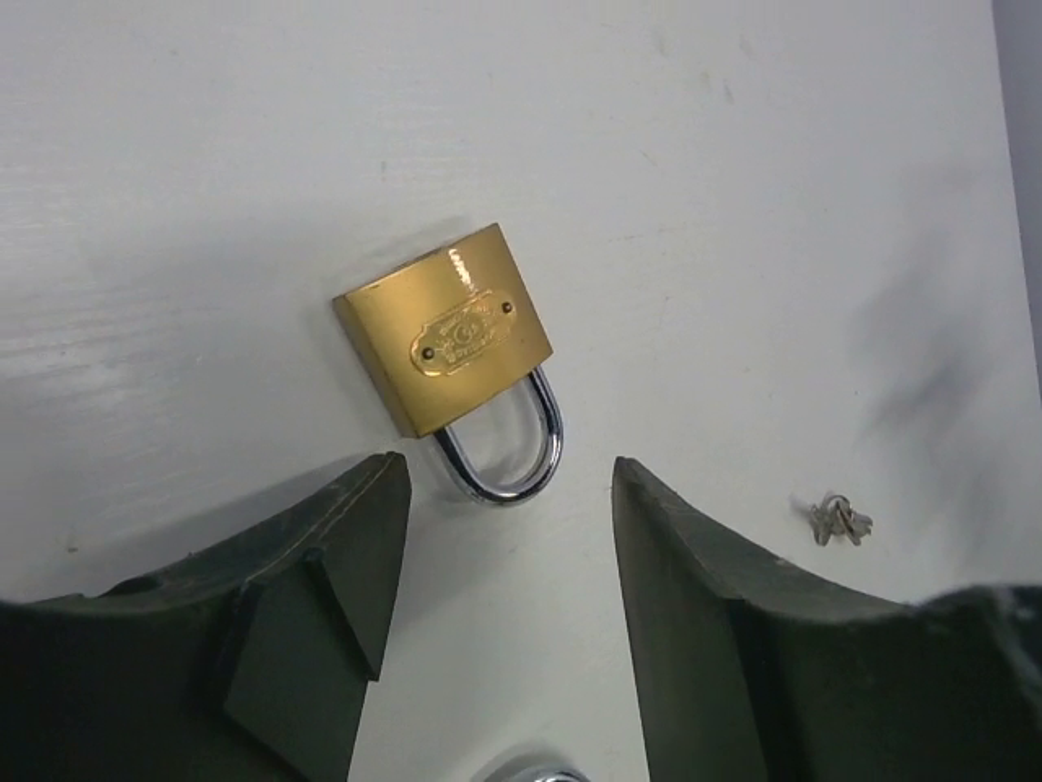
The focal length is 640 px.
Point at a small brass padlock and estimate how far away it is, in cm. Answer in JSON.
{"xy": [446, 333], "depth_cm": 16.0}
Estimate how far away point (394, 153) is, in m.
0.168
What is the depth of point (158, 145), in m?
0.132
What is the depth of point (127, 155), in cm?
12.9
